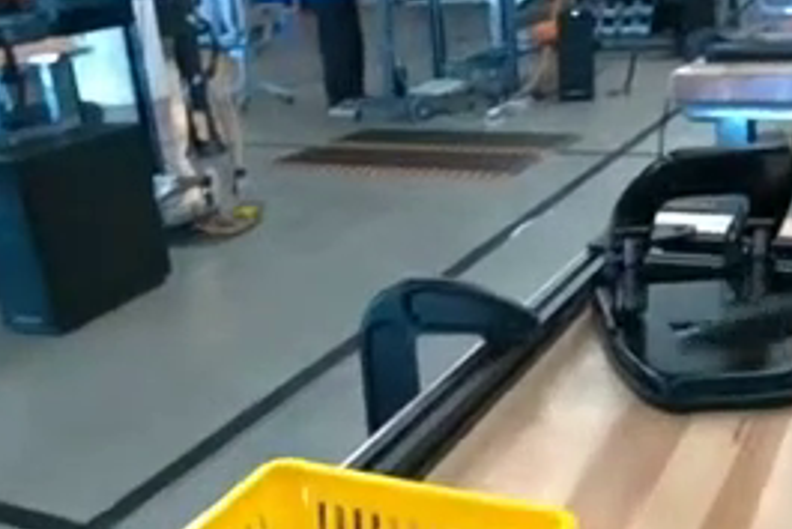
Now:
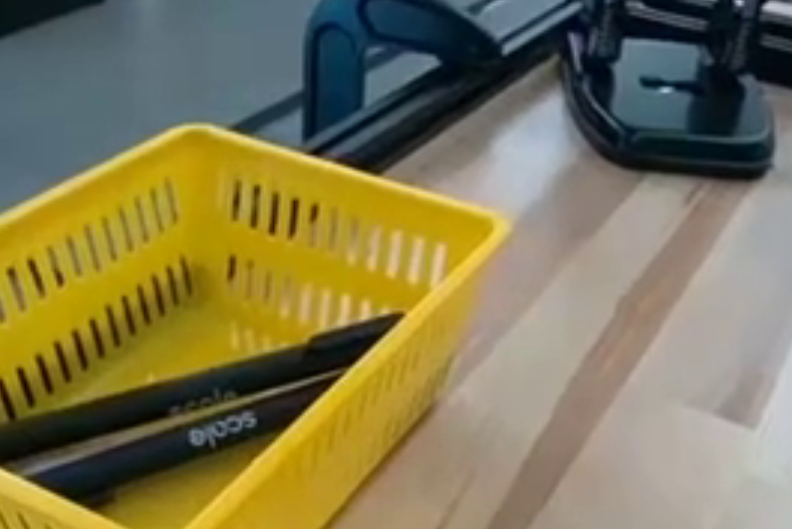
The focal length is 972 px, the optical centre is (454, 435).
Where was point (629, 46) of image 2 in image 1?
[653, 291]
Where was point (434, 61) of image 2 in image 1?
[479, 340]
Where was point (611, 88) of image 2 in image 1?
[643, 337]
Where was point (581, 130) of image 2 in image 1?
[623, 380]
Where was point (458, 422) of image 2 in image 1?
out of view
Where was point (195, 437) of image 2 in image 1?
out of view
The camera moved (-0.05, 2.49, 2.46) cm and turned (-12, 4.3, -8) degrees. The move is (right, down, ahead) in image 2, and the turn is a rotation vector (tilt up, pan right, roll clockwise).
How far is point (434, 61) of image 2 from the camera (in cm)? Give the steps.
In image 1: (479, 340)
Lens distortion: small
Without the rotation = (479, 340) rotated by (12, -4.3, 8) degrees = (434, 127)
Disparity in y = 127 - 61 = 66 px
Pixels from centre = 127 - 435 = -308 px
Depth = (focal length * move down - pixels from centre * move ahead) / disparity = (972 * 2.49 - (-308) * 2.46) / 66 = (2420.28 - (-757.68)) / 66 = 3177.96 / 66 = 48.2 cm
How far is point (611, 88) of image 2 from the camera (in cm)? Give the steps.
In image 1: (643, 337)
Lens distortion: small
Without the rotation = (643, 337) rotated by (12, -4.3, 8) degrees = (601, 151)
Disparity in y = 151 - 88 = 63 px
Pixels from centre = 151 - 435 = -284 px
Depth = (focal length * move down - pixels from centre * move ahead) / disparity = (972 * 2.49 - (-284) * 2.46) / 63 = (2420.28 - (-698.64)) / 63 = 3118.92 / 63 = 49.5 cm
